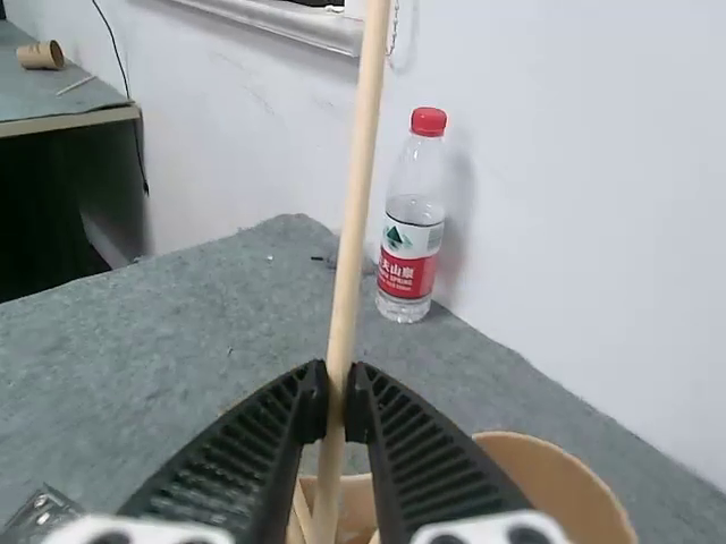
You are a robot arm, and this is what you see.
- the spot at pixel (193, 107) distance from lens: 1.03m
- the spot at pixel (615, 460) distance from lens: 0.46m
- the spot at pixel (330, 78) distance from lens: 0.69m
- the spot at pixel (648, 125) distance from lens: 0.42m
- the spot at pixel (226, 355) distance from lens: 0.54m
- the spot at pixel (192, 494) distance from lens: 0.08m
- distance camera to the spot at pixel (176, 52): 1.02m
